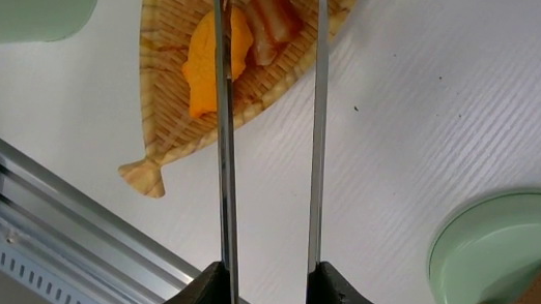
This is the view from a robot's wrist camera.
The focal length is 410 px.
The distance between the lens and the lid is 236 millimetres.
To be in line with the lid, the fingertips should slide 134 millimetres to the right.
